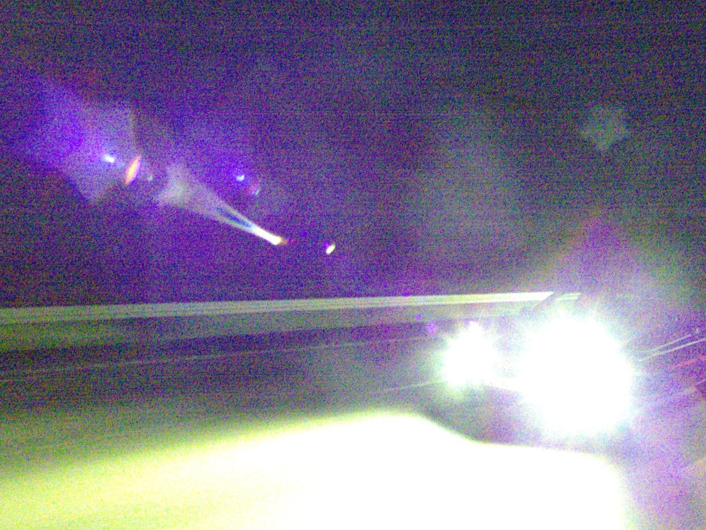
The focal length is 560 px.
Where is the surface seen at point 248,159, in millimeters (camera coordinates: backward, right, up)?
(-17772, -3309, 3207)

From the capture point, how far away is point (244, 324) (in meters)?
14.8

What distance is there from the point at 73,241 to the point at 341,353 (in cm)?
1049

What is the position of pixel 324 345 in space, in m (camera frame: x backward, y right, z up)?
(-11.69, -0.59, -1.61)

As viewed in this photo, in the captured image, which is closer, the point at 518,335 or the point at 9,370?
the point at 518,335

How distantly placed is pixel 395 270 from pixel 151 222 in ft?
29.5

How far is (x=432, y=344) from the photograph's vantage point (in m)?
12.2

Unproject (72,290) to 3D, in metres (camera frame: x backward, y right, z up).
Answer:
(-15.77, -7.83, -0.68)

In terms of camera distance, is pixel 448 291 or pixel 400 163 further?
pixel 448 291

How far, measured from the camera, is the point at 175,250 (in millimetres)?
19037

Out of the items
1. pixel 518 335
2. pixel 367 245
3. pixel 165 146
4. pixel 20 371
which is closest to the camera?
pixel 518 335

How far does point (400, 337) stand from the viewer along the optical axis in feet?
43.0

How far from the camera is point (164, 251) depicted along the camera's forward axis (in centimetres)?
1868

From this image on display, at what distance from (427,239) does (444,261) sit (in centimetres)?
232

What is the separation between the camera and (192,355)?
10428 millimetres

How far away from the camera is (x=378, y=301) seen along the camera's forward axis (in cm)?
1768

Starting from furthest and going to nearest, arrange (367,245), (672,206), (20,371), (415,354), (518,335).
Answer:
(672,206), (367,245), (415,354), (20,371), (518,335)

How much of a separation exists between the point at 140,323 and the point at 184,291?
7.51ft

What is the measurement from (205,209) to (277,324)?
229 inches

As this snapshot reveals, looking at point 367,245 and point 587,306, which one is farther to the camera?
point 367,245

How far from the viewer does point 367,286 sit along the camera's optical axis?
66.0 feet

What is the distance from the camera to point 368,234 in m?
20.0

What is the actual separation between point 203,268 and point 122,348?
672 cm
